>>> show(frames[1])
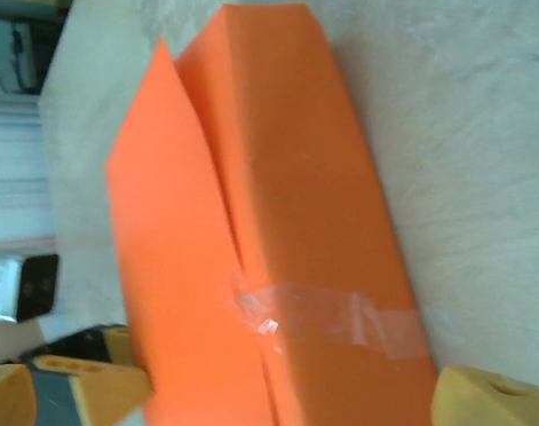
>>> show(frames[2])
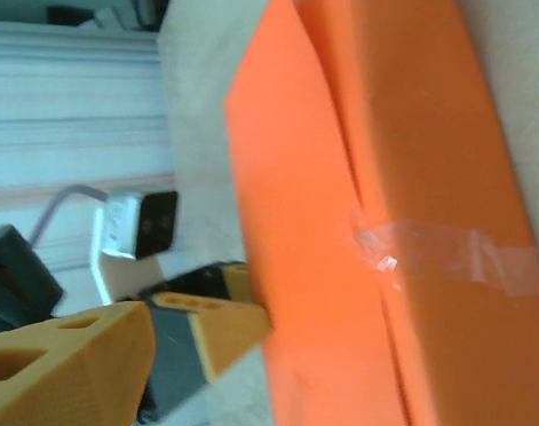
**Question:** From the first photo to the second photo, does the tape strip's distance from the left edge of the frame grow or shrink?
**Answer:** grow

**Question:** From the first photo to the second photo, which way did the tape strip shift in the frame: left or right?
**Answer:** right

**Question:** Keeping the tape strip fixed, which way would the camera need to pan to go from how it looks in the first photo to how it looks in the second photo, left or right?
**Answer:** left

